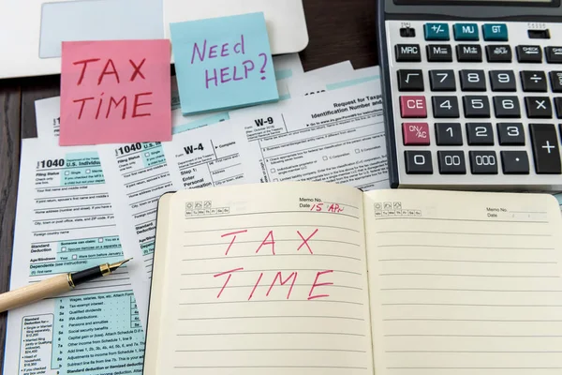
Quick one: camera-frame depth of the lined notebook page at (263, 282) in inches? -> 17.2
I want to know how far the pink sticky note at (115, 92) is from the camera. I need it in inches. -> 20.0
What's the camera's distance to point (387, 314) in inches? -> 17.1
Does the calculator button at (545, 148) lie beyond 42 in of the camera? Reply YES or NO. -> NO.
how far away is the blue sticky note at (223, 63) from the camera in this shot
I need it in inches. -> 20.2
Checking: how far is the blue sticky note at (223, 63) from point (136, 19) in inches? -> 3.0
